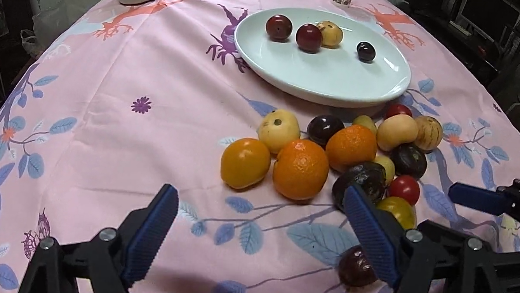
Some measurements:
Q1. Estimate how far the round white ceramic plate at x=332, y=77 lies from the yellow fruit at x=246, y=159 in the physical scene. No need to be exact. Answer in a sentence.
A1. Taking depth into account, the yellow fruit at x=246, y=159 and the round white ceramic plate at x=332, y=77 are 18 centimeters apart.

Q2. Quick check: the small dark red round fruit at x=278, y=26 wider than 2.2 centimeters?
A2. Yep.

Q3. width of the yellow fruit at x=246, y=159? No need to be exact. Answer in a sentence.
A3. The breadth of the yellow fruit at x=246, y=159 is about 4 centimeters.

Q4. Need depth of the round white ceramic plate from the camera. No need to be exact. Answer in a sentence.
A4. The round white ceramic plate lies at roughly 30 centimeters from the camera.

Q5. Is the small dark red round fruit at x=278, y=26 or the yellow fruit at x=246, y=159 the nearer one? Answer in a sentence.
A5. For the small dark red round fruit at x=278, y=26 versus the yellow fruit at x=246, y=159, closer to the camera is the yellow fruit.

